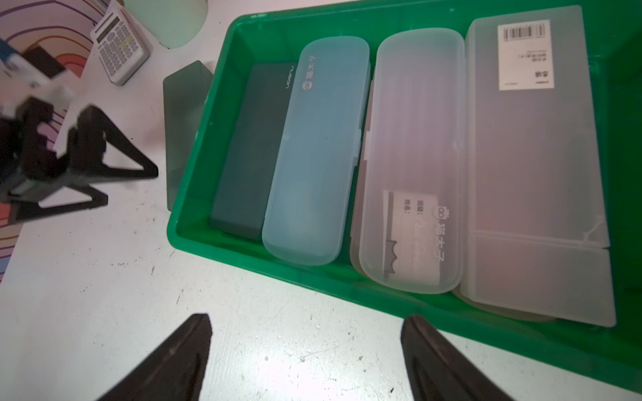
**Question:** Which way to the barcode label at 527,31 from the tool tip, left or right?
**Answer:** Right.

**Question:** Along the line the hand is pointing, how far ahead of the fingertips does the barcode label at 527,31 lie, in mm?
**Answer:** 159 mm.

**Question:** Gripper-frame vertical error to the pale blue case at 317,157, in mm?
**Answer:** Up by 24 mm.

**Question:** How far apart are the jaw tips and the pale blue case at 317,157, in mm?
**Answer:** 154 mm.

